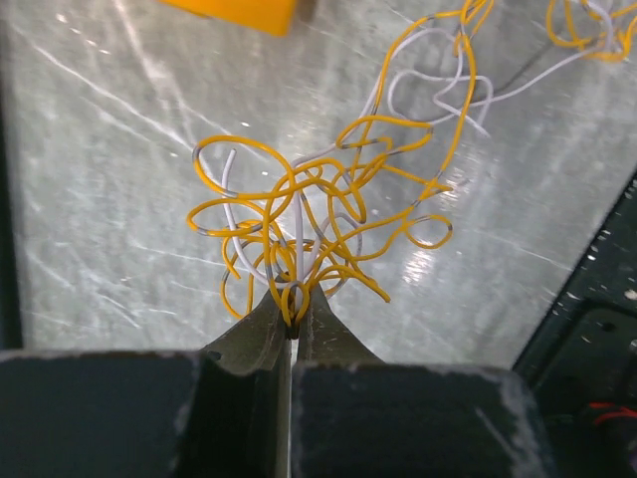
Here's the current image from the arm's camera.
- the surface at <220, 276> vs the surface at <364, 144> closest: surface at <364, 144>
- range to the surface at <183, 24> (millimeters): 209
- depth to the surface at <238, 309> (millimeters): 267
- closest to lens, the surface at <400, 221> or the surface at <171, 258>: surface at <400, 221>
- the surface at <29, 69> camera depth (millimeters): 232
- the surface at <400, 221> to the surface at <29, 69> dist (millimeters): 240
